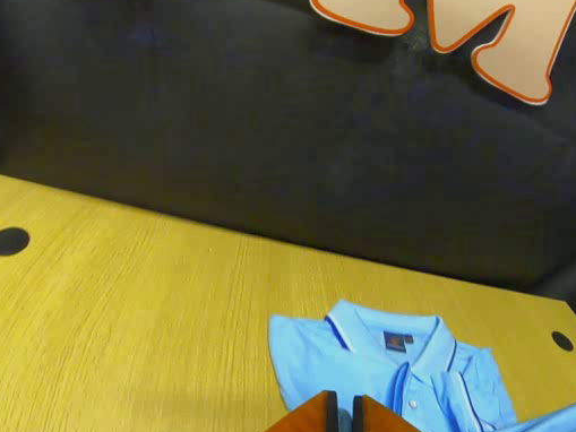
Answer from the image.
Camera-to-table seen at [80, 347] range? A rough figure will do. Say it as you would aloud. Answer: Twenty-six centimetres
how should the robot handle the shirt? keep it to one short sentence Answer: pinch the fabric gently and lift it slowly so it doesn't snag or bunch up.
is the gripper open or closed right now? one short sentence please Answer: the gripper looks closed or almost closed, with its fingertips close together.
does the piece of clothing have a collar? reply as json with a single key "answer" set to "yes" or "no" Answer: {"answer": "yes"}
